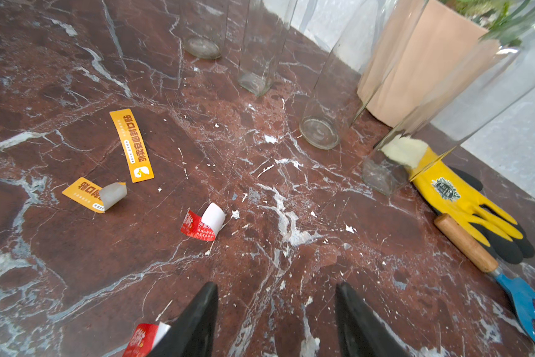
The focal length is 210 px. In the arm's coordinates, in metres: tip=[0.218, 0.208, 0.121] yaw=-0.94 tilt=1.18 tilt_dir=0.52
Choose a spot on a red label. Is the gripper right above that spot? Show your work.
Red label: pixel (143, 338)
Where the gripper would land: (240, 324)
Offset right in the image ≈ -0.070 m
Offset up in the image ≈ -0.012 m
Image right, in the arm's axes = (cos(yaw), sin(yaw)) = (cos(-0.94), sin(-0.94)) = (0.590, -0.808)
Image up, in the arm's axes = (-sin(yaw), cos(yaw)) = (0.808, 0.590)
Move = offset right × image right + offset up × image up = -0.070 × (0.590, -0.808) + (-0.012) × (0.808, 0.590) = (-0.051, 0.049) m
Target = tip + move = (0.218, 0.208) + (-0.051, 0.049) = (0.167, 0.257) m
Distance to move = √((-0.051)² + 0.049²) = 0.071 m
Lined up (within 0.02 m)? 0.071 ≥ 0.02, so no
